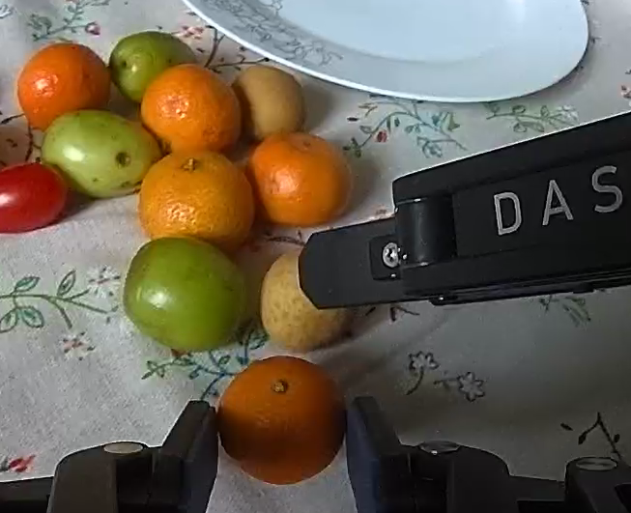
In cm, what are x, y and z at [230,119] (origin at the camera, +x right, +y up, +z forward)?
(-2.7, 4.3, 22.4)

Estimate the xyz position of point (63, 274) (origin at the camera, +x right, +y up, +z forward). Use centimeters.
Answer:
(-7.3, -0.6, 20.1)

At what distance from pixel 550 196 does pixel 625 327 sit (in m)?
0.151

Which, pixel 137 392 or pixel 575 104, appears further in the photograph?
pixel 575 104

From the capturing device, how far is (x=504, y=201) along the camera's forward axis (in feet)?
0.325

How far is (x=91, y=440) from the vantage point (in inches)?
6.80

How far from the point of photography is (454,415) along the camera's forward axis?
193 mm

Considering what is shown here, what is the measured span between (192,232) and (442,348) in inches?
3.10

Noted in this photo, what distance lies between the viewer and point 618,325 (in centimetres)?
22.3

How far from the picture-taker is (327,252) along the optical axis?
0.153 meters

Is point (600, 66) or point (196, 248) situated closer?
point (196, 248)

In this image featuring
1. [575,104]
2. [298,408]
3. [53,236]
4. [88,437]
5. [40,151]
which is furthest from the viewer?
[575,104]

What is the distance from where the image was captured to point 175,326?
178mm

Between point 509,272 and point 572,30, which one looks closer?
point 509,272

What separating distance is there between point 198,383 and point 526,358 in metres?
0.096

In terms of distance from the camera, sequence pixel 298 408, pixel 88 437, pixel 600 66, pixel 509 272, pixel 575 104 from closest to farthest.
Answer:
pixel 509 272
pixel 298 408
pixel 88 437
pixel 575 104
pixel 600 66

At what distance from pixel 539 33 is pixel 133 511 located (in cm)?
28.4

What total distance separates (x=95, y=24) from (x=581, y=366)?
225 millimetres

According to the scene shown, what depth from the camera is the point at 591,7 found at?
1.178 feet

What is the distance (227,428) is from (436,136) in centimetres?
16.0

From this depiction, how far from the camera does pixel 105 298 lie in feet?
0.654

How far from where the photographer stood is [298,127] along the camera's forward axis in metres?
0.241

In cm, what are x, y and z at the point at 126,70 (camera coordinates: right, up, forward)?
(-6.3, 6.3, 23.1)
